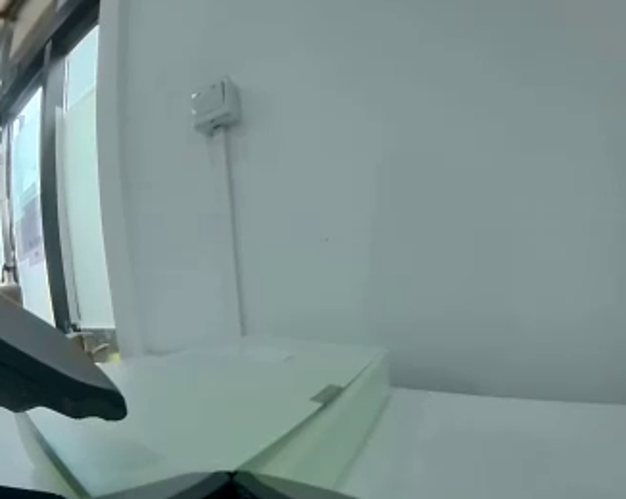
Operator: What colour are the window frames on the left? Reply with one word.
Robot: Black
Operator: Tell me how far into the scene the spot at pixel (302, 129) sits, measured from the camera. (in cm) A rough figure will do.
Robot: Close to 50 centimetres.
Operator: Distance from camera: which is greater, the spot at pixel (31, 392) or the small fitting seen at (214, 100)?
Robot: The small fitting seen at (214, 100).
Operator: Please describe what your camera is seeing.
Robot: I see a pale, flat-topped box on a white surface against a plain wall, with a switch and a thin vertical conduit above it, windows with dark frames on the left, and dark gripper parts at the edges.
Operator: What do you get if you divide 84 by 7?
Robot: Dividing 84 by 7 gives 12.
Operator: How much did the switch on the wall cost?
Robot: I can't tell what the switch cost from a picture.
Operator: between the spot at pixel (452, 286) and the spot at pixel (250, 100) which is further from camera
Robot: The spot at pixel (250, 100) lies farther out.
